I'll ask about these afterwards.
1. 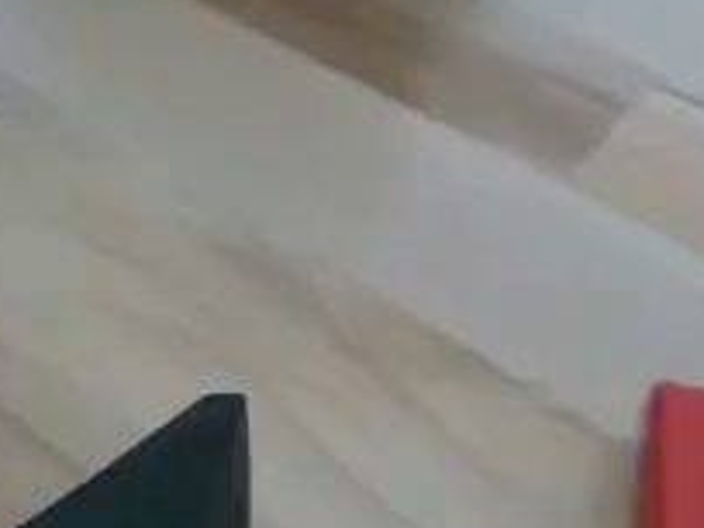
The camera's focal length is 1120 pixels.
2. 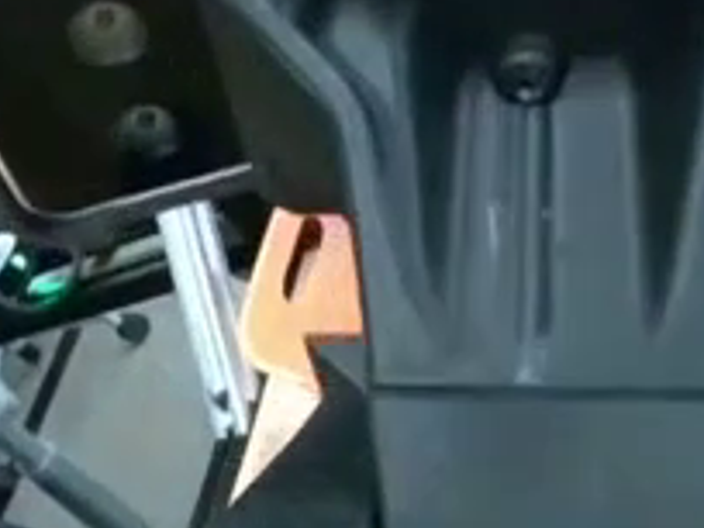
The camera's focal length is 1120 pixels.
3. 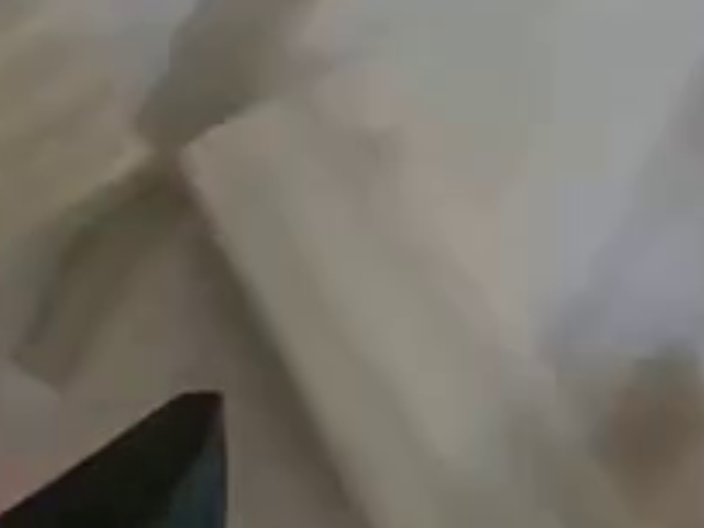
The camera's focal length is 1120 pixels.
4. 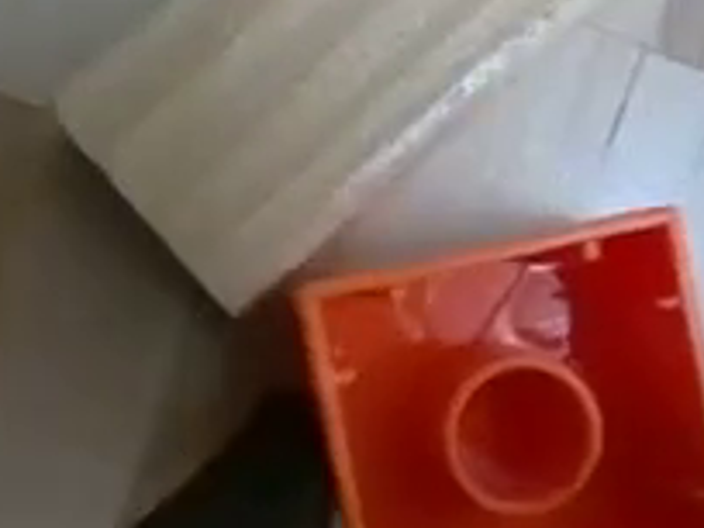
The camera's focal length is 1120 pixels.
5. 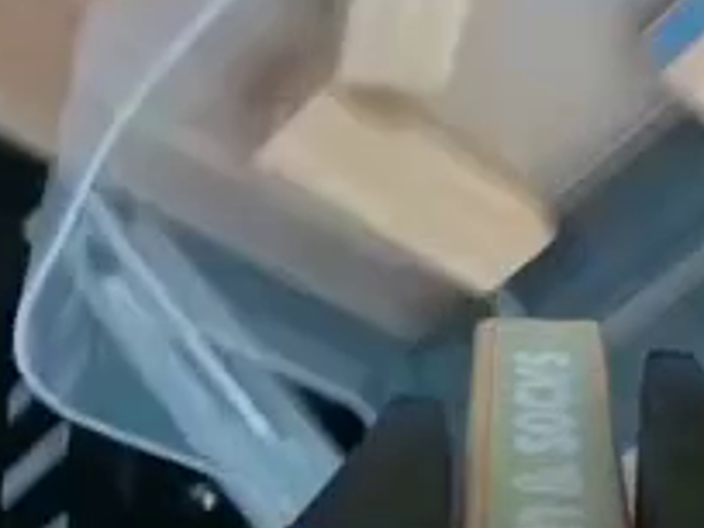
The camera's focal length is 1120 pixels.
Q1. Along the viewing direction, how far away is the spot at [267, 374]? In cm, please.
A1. 26.6 centimetres

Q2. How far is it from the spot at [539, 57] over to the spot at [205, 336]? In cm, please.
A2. 10.1 centimetres

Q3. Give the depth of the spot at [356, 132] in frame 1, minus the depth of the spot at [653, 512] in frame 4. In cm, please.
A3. 12.8 centimetres

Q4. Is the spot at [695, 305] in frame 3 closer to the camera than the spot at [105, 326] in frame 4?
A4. no

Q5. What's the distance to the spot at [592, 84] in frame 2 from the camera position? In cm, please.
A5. 8.8 centimetres

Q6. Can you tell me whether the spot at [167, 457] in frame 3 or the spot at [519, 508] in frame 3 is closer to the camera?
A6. the spot at [167, 457] in frame 3

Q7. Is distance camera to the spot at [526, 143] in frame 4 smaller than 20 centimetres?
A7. yes

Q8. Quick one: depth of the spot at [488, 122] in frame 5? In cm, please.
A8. 27.0 centimetres

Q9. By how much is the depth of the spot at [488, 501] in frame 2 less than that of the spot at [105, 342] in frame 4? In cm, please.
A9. 2.4 centimetres

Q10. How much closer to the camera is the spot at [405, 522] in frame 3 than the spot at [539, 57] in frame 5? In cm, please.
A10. 14.8 centimetres

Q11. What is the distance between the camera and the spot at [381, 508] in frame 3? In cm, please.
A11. 11.0 centimetres

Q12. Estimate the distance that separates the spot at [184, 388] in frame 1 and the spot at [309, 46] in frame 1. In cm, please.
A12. 9.1 centimetres

